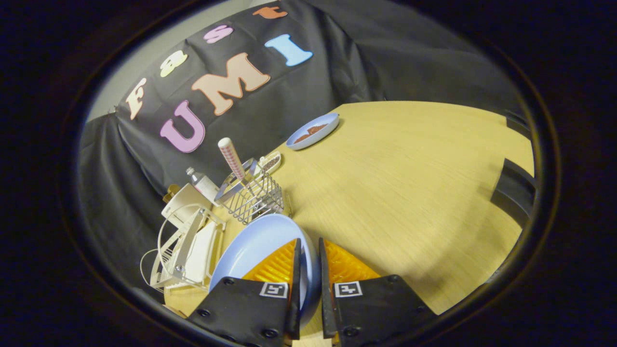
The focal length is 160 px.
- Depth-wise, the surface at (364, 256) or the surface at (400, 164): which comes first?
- the surface at (364, 256)
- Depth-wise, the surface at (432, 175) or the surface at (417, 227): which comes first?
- the surface at (417, 227)
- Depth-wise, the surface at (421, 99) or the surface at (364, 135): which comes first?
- the surface at (364, 135)
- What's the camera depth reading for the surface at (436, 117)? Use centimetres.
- 22.7 centimetres
